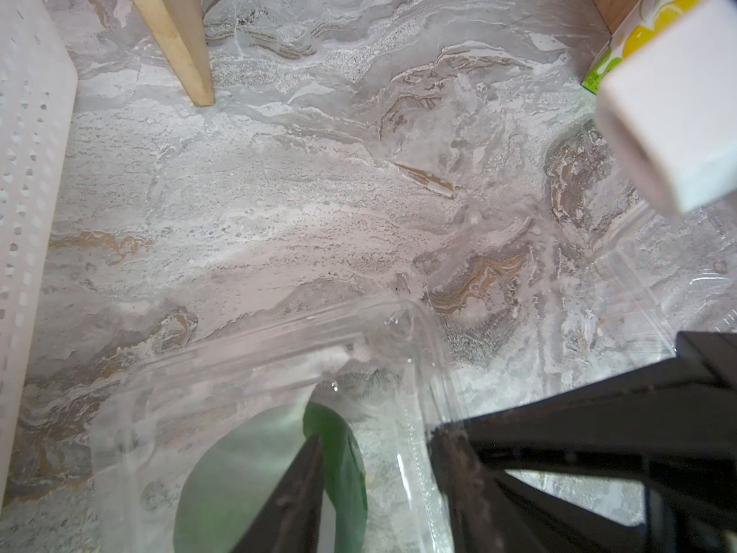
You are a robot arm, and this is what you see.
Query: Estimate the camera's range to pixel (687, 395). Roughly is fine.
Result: Roughly 68 mm.
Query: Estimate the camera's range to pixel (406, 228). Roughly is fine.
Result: Roughly 224 mm.
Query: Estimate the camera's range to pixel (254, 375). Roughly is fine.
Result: Roughly 192 mm.
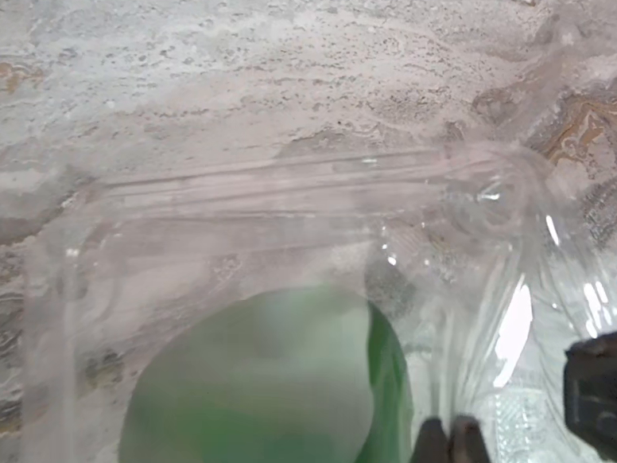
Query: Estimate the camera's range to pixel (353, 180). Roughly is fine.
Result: Roughly 223 mm.
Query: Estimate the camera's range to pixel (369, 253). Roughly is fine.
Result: Roughly 218 mm.
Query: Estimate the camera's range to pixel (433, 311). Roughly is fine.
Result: Roughly 213 mm.
